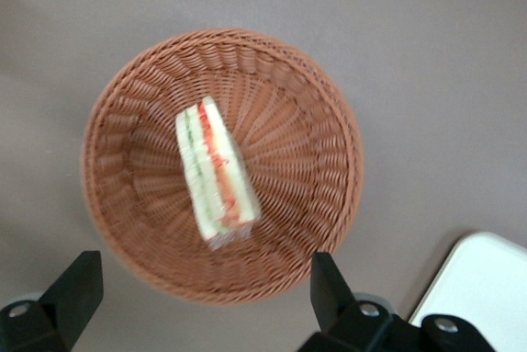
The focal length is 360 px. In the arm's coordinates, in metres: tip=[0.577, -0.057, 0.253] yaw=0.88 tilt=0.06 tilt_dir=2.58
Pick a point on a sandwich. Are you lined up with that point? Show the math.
Sandwich: at (213, 172)
Going straight down, the gripper lands at: (222, 185)
Error right in the image ≈ -0.008 m
Error up in the image ≈ 0.010 m
Image right, in the arm's axes = (cos(yaw), sin(yaw)) = (cos(0.88), sin(0.88)) = (0.637, 0.771)
Image up, in the arm's axes = (-sin(yaw), cos(yaw)) = (-0.771, 0.637)
Move = error right × image right + error up × image up = -0.008 × (0.637, 0.771) + 0.010 × (-0.771, 0.637) = (-0.013, 0.000) m
Goal = tip + move = (0.577, -0.057) + (-0.013, 0.000) = (0.564, -0.057) m
Length of the move = √((-0.013)² + 0.000²) = 0.013 m
Lined up (within 0.02 m)? 0.013 < 0.02, so yes
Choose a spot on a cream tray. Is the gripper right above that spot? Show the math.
Cream tray: at (487, 285)
Going straight down, the gripper lands at: (222, 185)
Error right in the image ≈ 0.321 m
Error up in the image ≈ -0.158 m
Image right, in the arm's axes = (cos(yaw), sin(yaw)) = (cos(0.88), sin(0.88)) = (0.637, 0.771)
Image up, in the arm's axes = (-sin(yaw), cos(yaw)) = (-0.771, 0.637)
Move = error right × image right + error up × image up = 0.321 × (0.637, 0.771) + (-0.158) × (-0.771, 0.637) = (0.326, 0.147) m
Goal = tip + move = (0.577, -0.057) + (0.326, 0.147) = (0.903, 0.090) m
Length of the move = √(0.326² + 0.147²) = 0.358 m
Lined up (within 0.02 m)? 0.358 ≥ 0.02, so no
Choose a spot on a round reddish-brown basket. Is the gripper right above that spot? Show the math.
Round reddish-brown basket: at (128, 157)
Going straight down, the gripper lands at: (222, 185)
Error right in the image ≈ -0.112 m
Error up in the image ≈ 0.011 m
Image right, in the arm's axes = (cos(yaw), sin(yaw)) = (cos(0.88), sin(0.88)) = (0.637, 0.771)
Image up, in the arm's axes = (-sin(yaw), cos(yaw)) = (-0.771, 0.637)
Move = error right × image right + error up × image up = -0.112 × (0.637, 0.771) + 0.011 × (-0.771, 0.637) = (-0.080, -0.079) m
Goal = tip + move = (0.577, -0.057) + (-0.080, -0.079) = (0.497, -0.136) m
Length of the move = √((-0.080)² + (-0.079)²) = 0.112 m
Lined up (within 0.02 m)? 0.112 ≥ 0.02, so no
